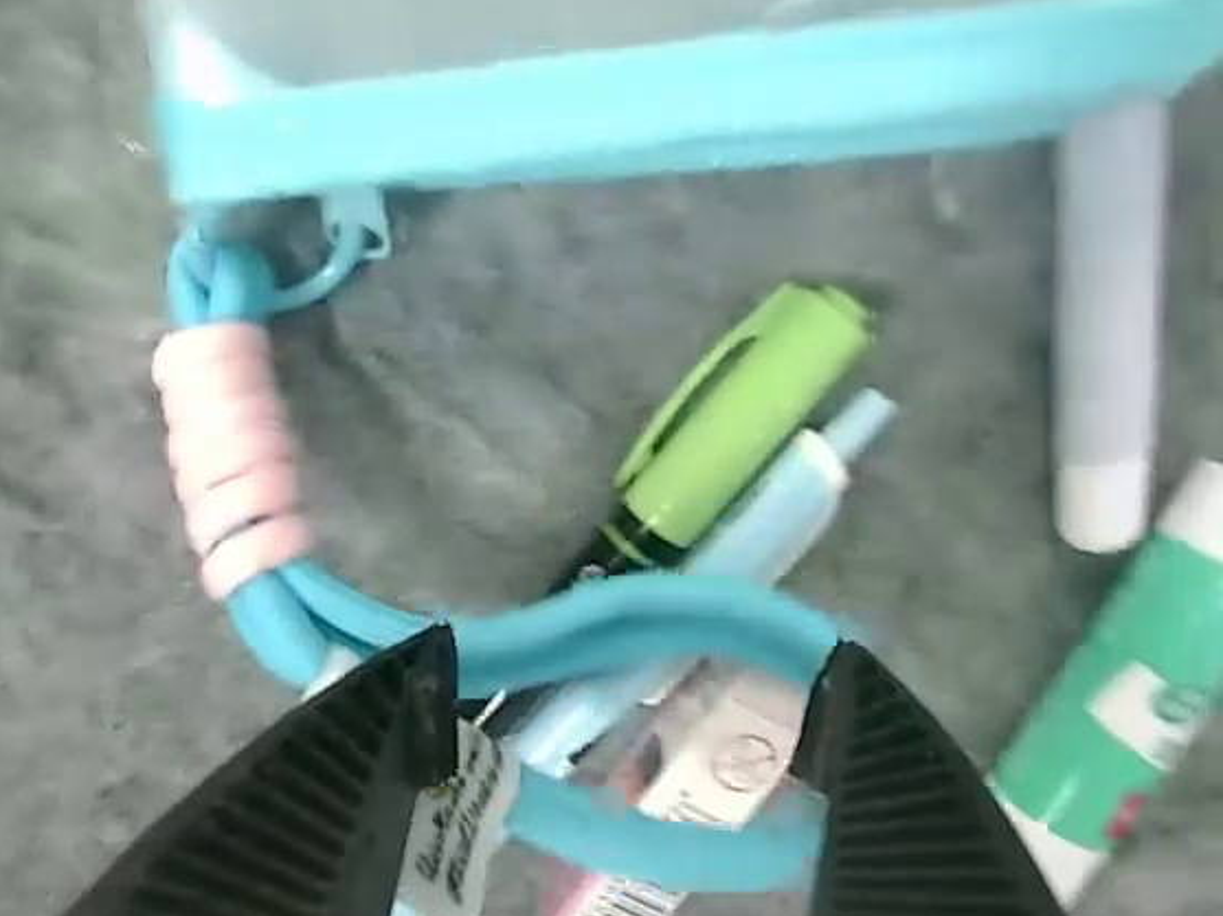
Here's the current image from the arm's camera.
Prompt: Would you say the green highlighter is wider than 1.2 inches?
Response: no

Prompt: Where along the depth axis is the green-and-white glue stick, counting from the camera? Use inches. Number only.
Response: 5.8

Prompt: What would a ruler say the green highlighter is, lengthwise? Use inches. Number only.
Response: 2.1

